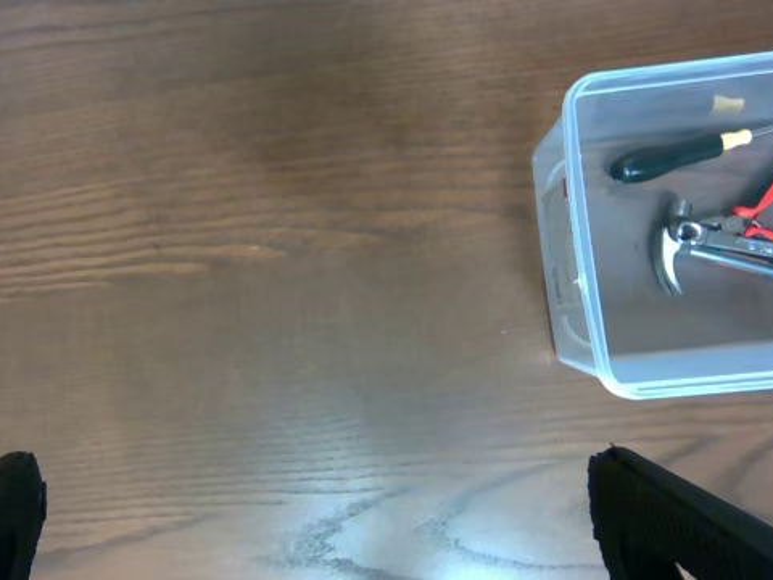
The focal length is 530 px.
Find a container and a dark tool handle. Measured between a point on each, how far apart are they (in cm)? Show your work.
Container: pixel (749, 332), depth ≈ 38.0 cm
Dark tool handle: pixel (649, 161), depth ≈ 37.1 cm
Gap in the image plane ≈ 14.6 cm
Depth gap = 38.0 − 37.1 = 0.9 cm
Total distance = √(gap in the image plane² + depth gap²) = √(14.6² + 0.9²) = 14.6 cm
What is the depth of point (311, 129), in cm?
40.4
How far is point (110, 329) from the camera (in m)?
0.401
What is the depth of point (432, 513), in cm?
38.3
